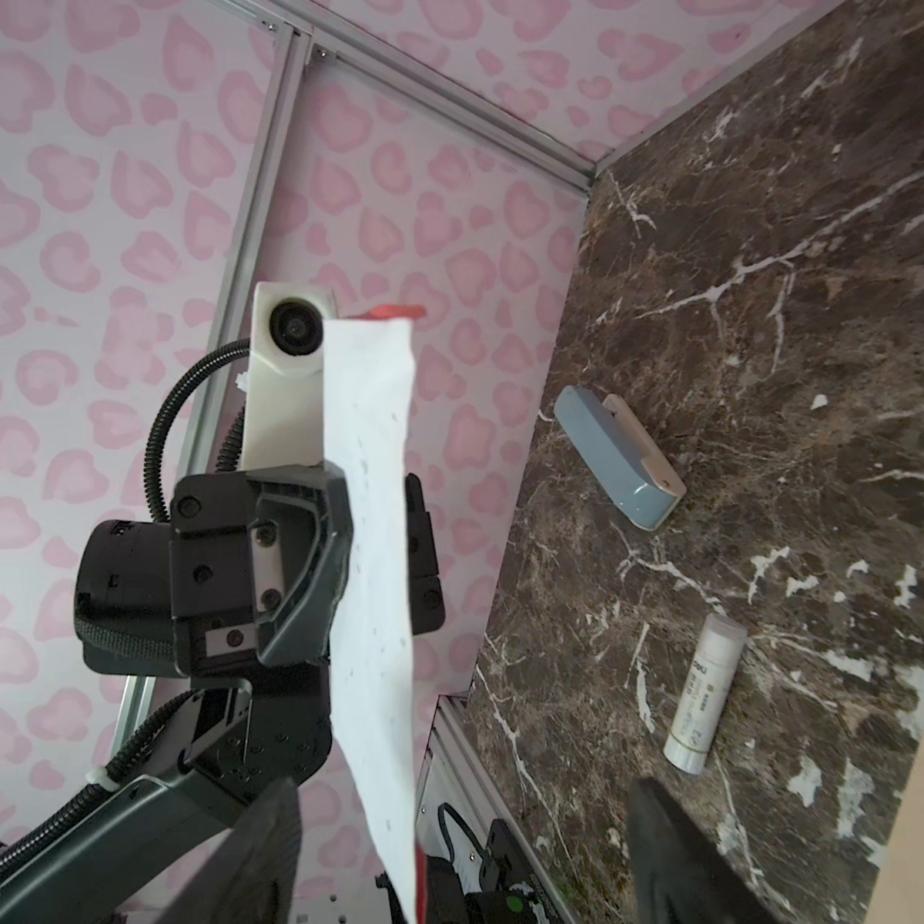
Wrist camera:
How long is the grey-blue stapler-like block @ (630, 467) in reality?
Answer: Roughly 14 centimetres
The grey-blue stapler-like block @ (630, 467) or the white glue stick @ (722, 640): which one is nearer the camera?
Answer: The white glue stick
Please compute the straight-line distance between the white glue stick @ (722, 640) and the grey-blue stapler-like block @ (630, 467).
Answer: Roughly 13 centimetres
